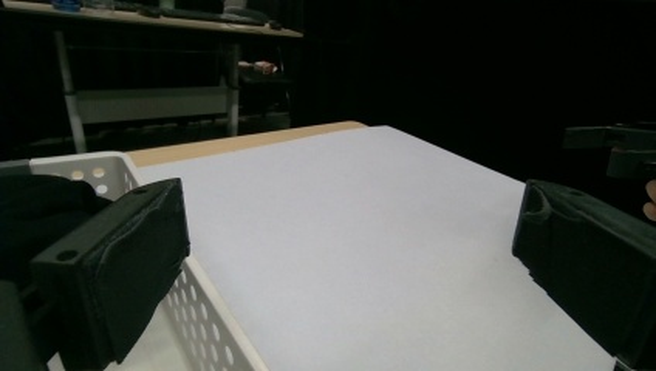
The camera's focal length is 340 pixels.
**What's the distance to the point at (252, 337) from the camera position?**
about 243 mm

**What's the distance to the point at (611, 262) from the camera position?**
about 64 mm

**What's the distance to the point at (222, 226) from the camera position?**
about 350 mm

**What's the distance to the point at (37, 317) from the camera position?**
about 52 mm

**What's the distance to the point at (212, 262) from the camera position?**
about 303 mm

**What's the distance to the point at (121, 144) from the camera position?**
about 1813 mm

